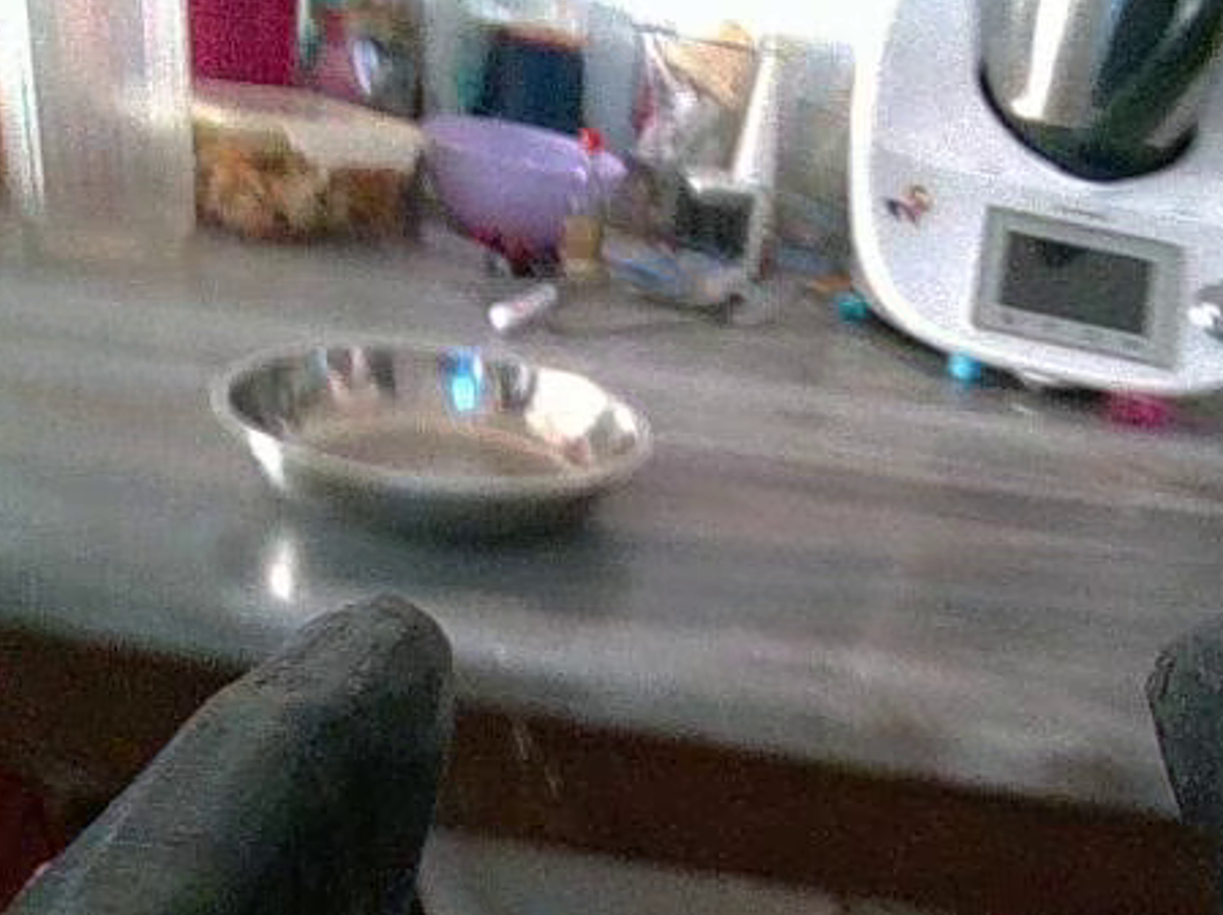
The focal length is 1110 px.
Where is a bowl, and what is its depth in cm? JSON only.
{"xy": [426, 437], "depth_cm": 38.8}
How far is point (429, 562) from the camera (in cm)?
31.6
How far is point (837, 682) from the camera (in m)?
0.30
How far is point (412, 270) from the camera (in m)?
0.62
